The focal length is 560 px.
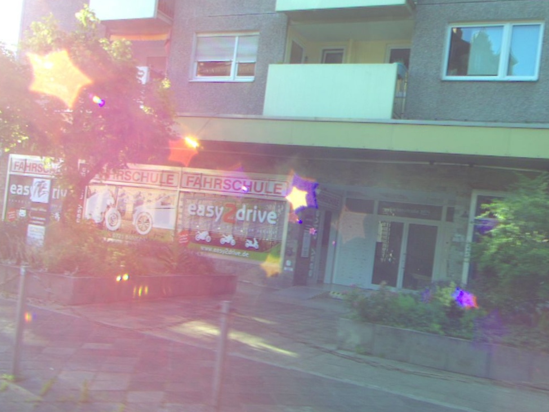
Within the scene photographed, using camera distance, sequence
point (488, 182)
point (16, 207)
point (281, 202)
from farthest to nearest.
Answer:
point (16, 207), point (281, 202), point (488, 182)

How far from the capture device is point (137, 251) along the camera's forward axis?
37.7 feet

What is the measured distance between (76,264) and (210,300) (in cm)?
263

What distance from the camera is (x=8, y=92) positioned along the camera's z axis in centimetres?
1265

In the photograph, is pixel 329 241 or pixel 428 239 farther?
pixel 329 241

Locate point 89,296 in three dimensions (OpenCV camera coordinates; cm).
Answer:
(-289, 139, 922)

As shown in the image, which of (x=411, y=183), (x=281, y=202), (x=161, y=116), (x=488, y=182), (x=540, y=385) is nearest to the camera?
(x=540, y=385)

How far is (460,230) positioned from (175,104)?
7570 millimetres

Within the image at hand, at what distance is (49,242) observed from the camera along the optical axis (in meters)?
10.5

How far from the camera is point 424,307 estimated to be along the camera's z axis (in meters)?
8.10

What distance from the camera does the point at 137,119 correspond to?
1243 centimetres

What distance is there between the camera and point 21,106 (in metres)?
12.5

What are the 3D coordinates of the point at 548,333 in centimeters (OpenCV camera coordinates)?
(338, 151, 640)

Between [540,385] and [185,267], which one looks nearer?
[540,385]

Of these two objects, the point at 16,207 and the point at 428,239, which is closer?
the point at 428,239

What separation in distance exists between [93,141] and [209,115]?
4.29 meters

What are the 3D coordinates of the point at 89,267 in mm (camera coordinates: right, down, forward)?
(-2998, 991, 9622)

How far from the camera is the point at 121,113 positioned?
12.0m

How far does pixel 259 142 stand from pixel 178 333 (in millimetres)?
7187

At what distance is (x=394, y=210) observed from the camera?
16.3 meters

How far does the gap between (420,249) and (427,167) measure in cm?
339

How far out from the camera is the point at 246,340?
7476 millimetres

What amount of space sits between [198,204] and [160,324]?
8758mm
